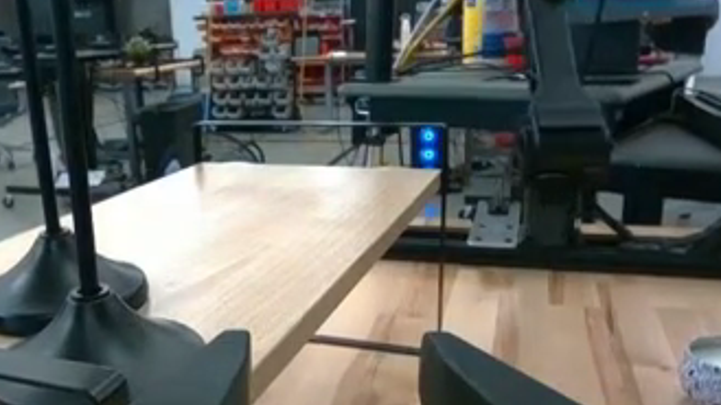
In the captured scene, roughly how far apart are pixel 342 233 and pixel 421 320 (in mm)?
288

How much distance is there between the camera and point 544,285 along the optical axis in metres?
0.77

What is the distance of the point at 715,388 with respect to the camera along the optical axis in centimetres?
51.7

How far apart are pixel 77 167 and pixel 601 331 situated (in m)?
0.55

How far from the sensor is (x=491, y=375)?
0.292 feet

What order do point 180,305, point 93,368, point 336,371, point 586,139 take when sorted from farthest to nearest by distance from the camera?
point 586,139, point 336,371, point 180,305, point 93,368

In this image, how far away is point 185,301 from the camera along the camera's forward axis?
317 millimetres

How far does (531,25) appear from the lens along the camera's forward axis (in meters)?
0.73

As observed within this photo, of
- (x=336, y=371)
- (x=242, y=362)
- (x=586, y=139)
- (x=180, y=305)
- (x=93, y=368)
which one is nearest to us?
(x=242, y=362)

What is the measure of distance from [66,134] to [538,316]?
1.816 ft

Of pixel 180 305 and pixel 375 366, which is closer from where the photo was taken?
pixel 180 305

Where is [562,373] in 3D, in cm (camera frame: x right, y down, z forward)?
(15.8, 13.6, 57.9)

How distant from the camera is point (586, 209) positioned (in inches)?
33.77

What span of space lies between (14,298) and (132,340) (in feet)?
0.28

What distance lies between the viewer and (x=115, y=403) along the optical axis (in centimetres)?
20.3

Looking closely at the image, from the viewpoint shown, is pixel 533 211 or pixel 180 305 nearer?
pixel 180 305

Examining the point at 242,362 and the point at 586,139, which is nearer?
the point at 242,362

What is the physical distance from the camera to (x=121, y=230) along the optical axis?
0.42 metres

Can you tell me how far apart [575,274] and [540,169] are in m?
0.13

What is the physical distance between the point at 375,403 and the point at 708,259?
48.7 centimetres

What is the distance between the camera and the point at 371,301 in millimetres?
723

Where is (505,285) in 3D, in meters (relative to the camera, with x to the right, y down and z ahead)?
(0.149, 0.088, 0.764)

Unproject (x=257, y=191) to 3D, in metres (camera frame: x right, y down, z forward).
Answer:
(-0.076, -0.008, 0.510)
